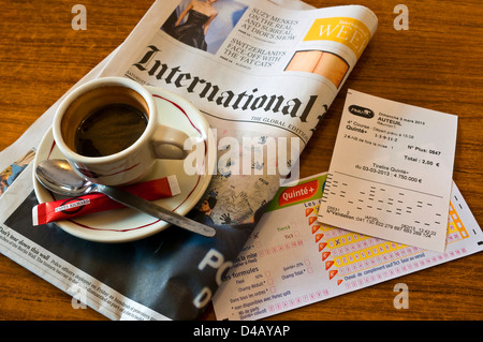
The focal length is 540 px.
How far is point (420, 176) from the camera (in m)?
0.393
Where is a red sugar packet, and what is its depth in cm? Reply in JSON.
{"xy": [102, 201], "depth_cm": 35.7}
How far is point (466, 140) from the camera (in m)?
0.408
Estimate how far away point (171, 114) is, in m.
0.389
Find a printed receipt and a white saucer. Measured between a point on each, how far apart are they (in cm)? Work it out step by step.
Printed receipt: at (391, 172), depth: about 39.5 cm
White saucer: at (162, 168), depth: about 37.5 cm
Offset across the image: about 16.6 cm
Depth offset = 39.5 - 37.5 = 2.0 cm
Total distance = sqrt(offset across the image^2 + depth offset^2) = sqrt(16.6^2 + 2.0^2) = 16.7 cm
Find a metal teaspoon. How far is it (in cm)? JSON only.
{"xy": [81, 187], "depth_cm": 36.5}
